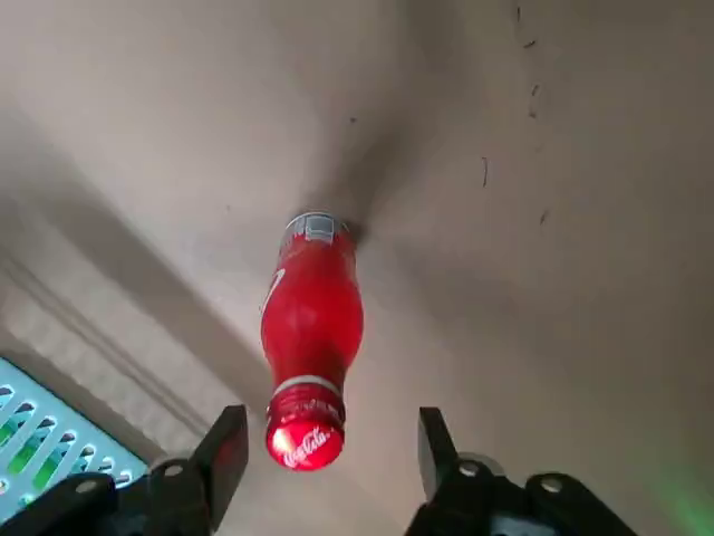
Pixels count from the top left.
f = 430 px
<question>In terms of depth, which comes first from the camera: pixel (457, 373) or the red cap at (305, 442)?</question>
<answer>red cap at (305, 442)</answer>
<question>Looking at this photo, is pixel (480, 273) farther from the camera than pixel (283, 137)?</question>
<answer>Yes</answer>
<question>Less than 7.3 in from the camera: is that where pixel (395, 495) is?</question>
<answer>No</answer>
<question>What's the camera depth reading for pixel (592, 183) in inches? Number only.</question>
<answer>12.2</answer>
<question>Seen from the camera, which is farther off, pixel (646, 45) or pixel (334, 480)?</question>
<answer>pixel (334, 480)</answer>
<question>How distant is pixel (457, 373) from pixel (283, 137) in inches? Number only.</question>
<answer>9.5</answer>
